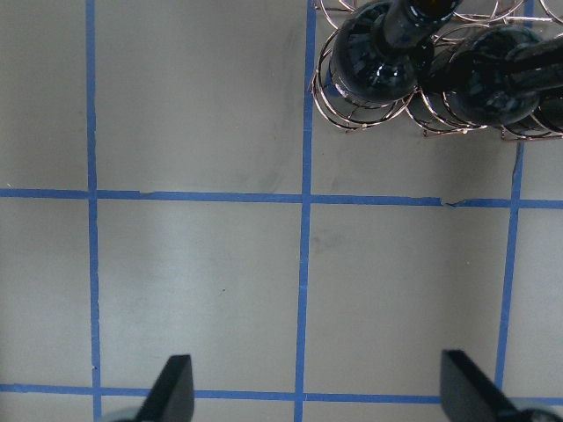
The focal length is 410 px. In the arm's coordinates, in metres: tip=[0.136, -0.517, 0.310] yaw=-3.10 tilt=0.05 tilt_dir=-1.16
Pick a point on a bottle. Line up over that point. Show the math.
Bottle: at (382, 50)
Going straight down, the gripper lands at: (299, 248)
Error right in the picture ≈ 0.055 m
Error up in the picture ≈ 0.161 m
Picture right, in the arm's axes = (cos(yaw), sin(yaw)) = (cos(-3.10), sin(-3.10)) = (-0.999, -0.042)
Picture up, in the arm's axes = (-sin(yaw), cos(yaw)) = (0.042, -0.999)
Move = error right · picture right + error up · picture up = 0.055 · (-0.999, -0.042) + 0.161 · (0.042, -0.999) = (-0.048, -0.163) m
New position = tip + move = (0.136, -0.517) + (-0.048, -0.163) = (0.088, -0.680) m
Distance to move = √((-0.048)² + (-0.163)²) = 0.170 m
Lined up before the move (within 0.02 m)? 0.170 ≥ 0.02, so no
